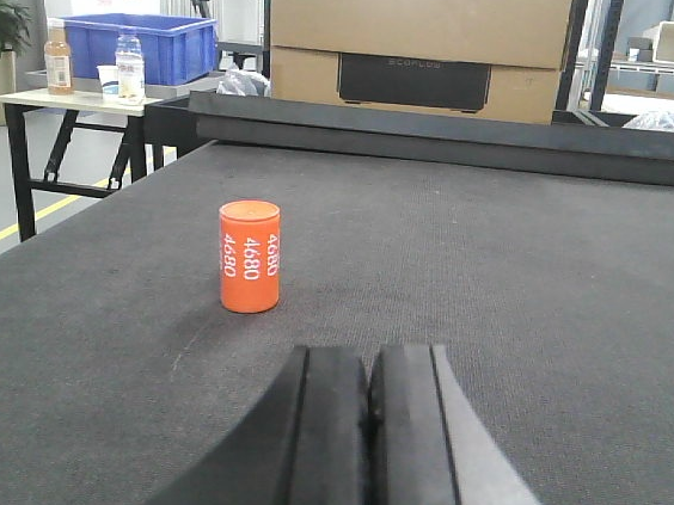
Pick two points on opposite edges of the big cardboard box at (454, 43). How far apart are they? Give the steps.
True size ~ 46.5 cm
Edge pixels: (270, 30), (563, 52)
Apparent size = sqrt((563 - 270)**2 + (52 - 30)**2) = 294 px
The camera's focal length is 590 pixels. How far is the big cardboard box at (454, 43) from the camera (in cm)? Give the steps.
Depth = focal length * true size / apparent size = 590 * 46.5 / 294 = 93.3 cm
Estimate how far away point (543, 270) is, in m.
0.594
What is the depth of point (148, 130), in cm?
147.4
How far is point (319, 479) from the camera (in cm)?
7.7
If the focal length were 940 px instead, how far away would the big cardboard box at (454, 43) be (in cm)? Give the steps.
Depth = focal length * true size / apparent size = 940 * 46.5 / 294 = 148.7 cm
